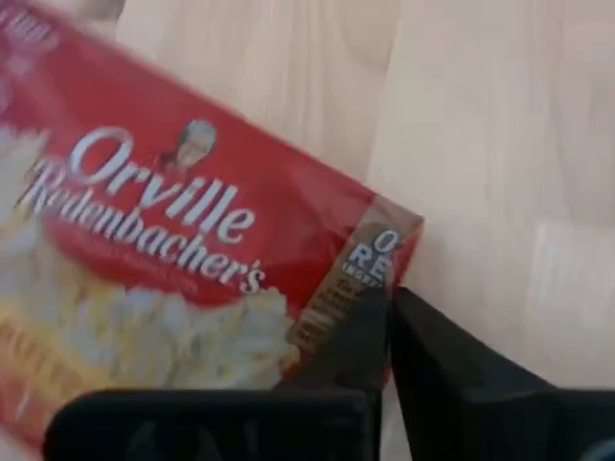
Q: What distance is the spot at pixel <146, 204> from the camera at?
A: About 0.103 metres.
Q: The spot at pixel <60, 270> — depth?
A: I'd estimate 0.105 metres.
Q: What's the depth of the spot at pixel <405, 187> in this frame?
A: 0.109 metres or so.
